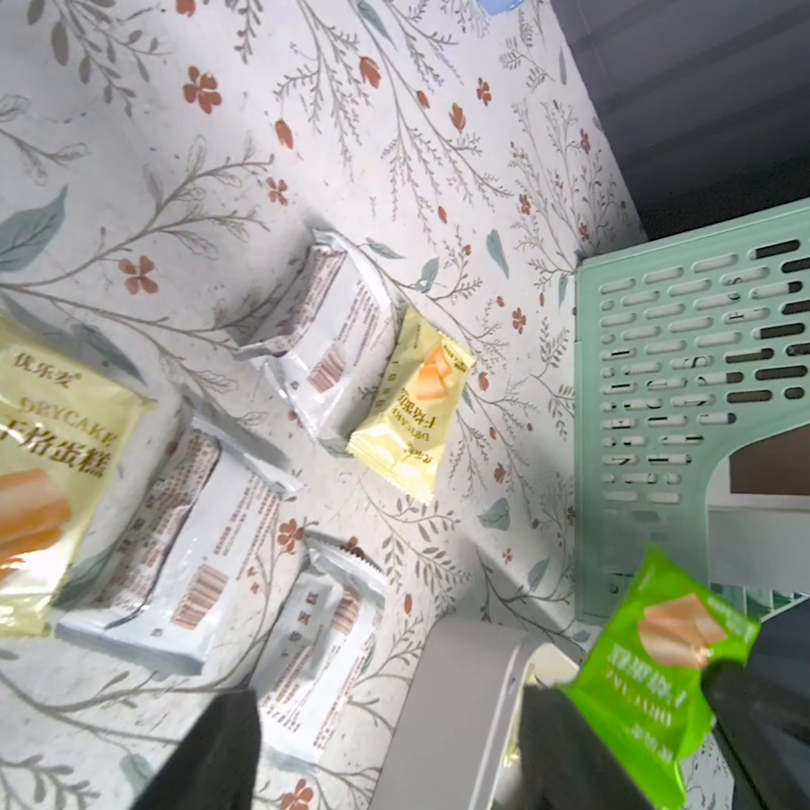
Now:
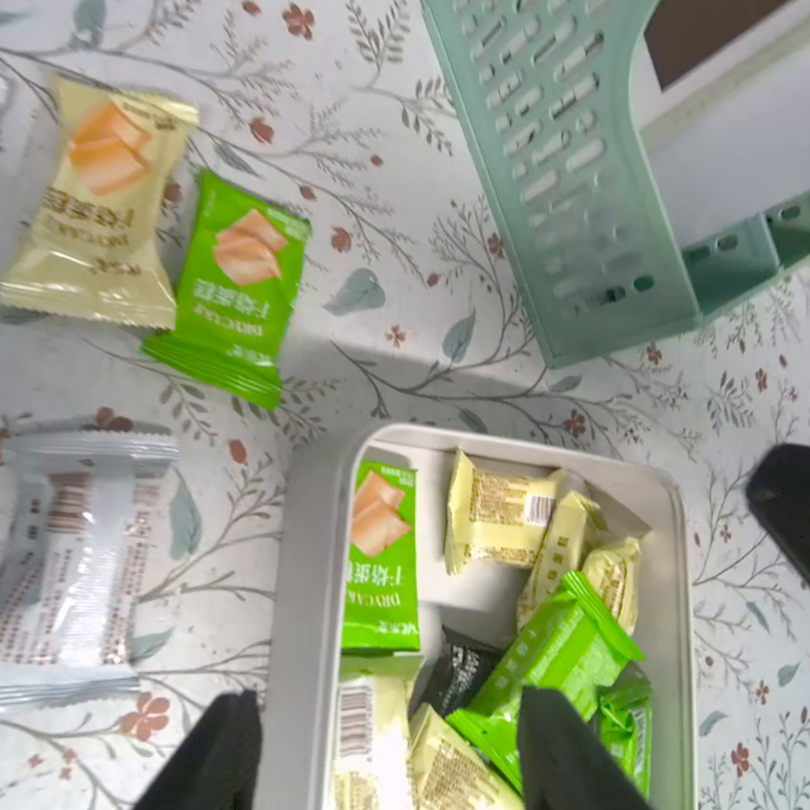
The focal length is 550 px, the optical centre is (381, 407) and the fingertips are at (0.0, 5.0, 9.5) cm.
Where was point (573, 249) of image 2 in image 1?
[630, 548]
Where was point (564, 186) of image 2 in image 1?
[640, 506]
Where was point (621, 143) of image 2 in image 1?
[692, 505]
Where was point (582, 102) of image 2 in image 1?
[673, 466]
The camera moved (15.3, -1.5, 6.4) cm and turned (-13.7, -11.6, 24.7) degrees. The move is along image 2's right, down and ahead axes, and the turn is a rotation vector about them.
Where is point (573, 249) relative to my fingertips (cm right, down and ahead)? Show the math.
Match in image 1: (630, 548)
Lens distortion: small
Without the rotation = (630, 548) rotated by (13.7, 11.6, -24.7) degrees = (787, 271)
Shift in x = 787 − 573 = 214 px
Pixels from centre = 787 − 381 = 406 px
Depth = (focal length × move right − pixels from centre × move ahead) ÷ shift = (550 × 15.3 − 406 × 6.4) ÷ 214 = (8415 − 2598.4) ÷ 214 = 5816.6 ÷ 214 = 27.2 cm
Right of the camera ≈ 9.5 cm
Down from the camera ≈ -7.3 cm
From the fingertips = (right, down, depth) − fingertips = (9.5, -7.3, 27.2) − (0.0, 5.0, 9.5) = (9.5, -12.3, 17.7) cm
Would the fingertips close on that exact spot? no
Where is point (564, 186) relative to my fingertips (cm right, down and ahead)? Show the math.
Match in image 1: (640, 506)
Lens distortion: small
Without the rotation = (640, 506) rotated by (13.7, 11.6, -24.7) degrees = (785, 221)
Shift in x = 785 − 564 = 221 px
Pixels from centre = 785 − 381 = 404 px
Depth = (focal length × move right − pixels from centre × move ahead) ÷ shift = (550 × 15.3 − 404 × 6.4) ÷ 221 = (8415 − 2585.6) ÷ 221 = 5829.4 ÷ 221 = 26.4 cm
Right of the camera ≈ 8.8 cm
Down from the camera ≈ -9.9 cm
From the fingertips = (right, down, depth) − fingertips = (8.8, -9.9, 26.4) − (0.0, 5.0, 9.5) = (8.8, -14.9, 16.9) cm
Would the fingertips close on that exact spot? no
